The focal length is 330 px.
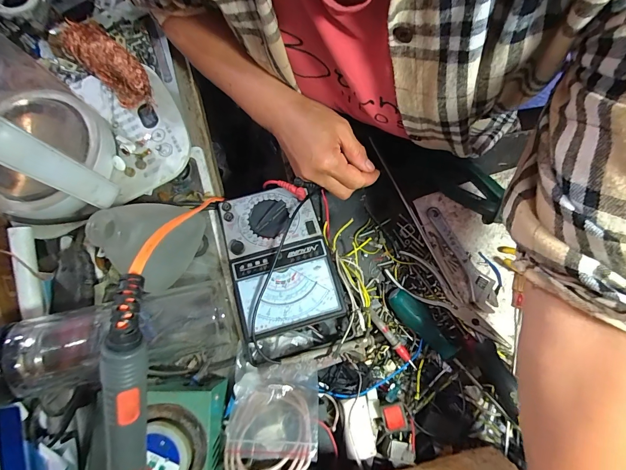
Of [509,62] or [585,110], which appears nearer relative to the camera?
[585,110]

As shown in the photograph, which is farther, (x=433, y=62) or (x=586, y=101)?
(x=433, y=62)

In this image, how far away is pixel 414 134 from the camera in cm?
31.7

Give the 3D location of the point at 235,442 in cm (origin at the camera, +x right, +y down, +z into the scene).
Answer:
(-7.7, 20.4, 32.5)

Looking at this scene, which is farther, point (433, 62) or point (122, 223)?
point (122, 223)

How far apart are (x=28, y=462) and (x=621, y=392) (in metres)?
0.512

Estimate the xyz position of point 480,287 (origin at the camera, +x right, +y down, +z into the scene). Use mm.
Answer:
(208, 65, 411)

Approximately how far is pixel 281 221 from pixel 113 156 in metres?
0.203

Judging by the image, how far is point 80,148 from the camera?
1.145ft

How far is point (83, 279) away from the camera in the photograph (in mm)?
357

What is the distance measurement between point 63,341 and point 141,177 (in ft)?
0.606

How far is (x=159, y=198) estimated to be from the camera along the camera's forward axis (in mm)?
412

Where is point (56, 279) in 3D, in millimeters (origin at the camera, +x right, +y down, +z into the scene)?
(-269, 46, 347)

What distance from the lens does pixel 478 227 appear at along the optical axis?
0.436 meters

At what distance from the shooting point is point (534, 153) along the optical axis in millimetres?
235

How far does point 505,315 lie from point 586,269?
25.9cm

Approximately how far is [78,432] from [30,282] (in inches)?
6.50

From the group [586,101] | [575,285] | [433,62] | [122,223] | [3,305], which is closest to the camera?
[586,101]

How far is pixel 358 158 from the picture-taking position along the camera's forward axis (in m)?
0.361

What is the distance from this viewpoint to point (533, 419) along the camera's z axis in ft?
0.790

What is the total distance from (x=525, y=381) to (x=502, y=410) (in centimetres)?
16.5

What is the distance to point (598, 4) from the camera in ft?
0.461

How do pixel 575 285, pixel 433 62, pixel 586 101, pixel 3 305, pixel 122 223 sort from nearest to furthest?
pixel 586 101 < pixel 575 285 < pixel 433 62 < pixel 122 223 < pixel 3 305
